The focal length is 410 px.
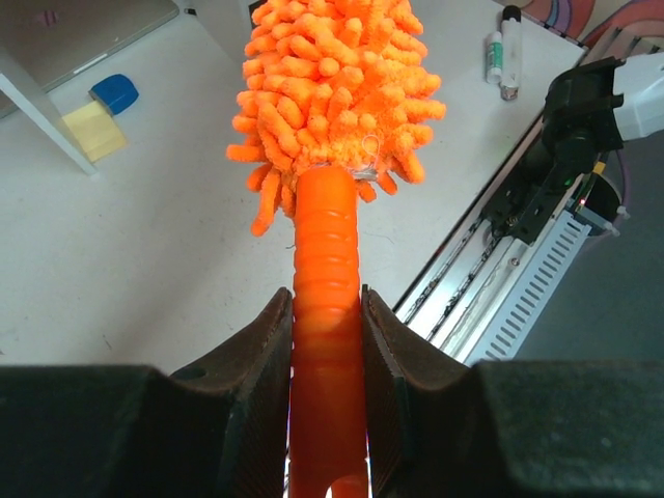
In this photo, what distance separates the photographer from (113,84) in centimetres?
52.8

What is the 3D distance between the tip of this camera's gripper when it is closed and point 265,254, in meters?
0.331

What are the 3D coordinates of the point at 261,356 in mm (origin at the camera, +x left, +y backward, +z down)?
(15, -84, 22)

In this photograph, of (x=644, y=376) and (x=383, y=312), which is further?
(x=383, y=312)

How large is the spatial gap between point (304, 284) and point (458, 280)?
0.367 metres

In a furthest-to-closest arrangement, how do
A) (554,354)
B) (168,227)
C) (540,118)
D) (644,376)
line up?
(540,118)
(168,227)
(554,354)
(644,376)

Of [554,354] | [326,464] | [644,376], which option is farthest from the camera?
[554,354]

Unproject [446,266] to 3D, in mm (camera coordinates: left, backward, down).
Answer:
(-134, -476, 21)

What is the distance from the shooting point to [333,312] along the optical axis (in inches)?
5.07

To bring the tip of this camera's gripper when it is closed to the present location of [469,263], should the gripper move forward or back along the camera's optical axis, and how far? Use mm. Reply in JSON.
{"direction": "forward", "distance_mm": 327}

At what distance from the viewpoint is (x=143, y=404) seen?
0.110ft

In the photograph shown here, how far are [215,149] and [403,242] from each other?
0.264 m

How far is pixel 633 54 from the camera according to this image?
603 mm

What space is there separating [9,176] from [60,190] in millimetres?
68

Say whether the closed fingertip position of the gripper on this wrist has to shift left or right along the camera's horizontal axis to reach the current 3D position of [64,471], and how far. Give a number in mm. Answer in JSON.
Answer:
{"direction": "left", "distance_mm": 18}

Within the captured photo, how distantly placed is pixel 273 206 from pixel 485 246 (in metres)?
0.378

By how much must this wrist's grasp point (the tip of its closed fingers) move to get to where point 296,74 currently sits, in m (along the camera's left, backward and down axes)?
(0.012, -0.005, -0.084)

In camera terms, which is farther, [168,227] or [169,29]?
[169,29]

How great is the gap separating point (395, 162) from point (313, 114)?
0.038m

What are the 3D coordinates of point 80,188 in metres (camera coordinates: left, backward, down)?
(0.309, -0.495, -0.074)

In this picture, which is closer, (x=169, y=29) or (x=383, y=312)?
(x=383, y=312)

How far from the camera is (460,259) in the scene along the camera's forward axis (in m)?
0.477

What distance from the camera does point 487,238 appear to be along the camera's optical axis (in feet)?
1.603

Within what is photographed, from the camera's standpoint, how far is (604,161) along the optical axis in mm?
524

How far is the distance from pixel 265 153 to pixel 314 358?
0.089 meters

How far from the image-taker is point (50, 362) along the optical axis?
16.61 inches

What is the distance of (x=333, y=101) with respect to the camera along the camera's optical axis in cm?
14.5
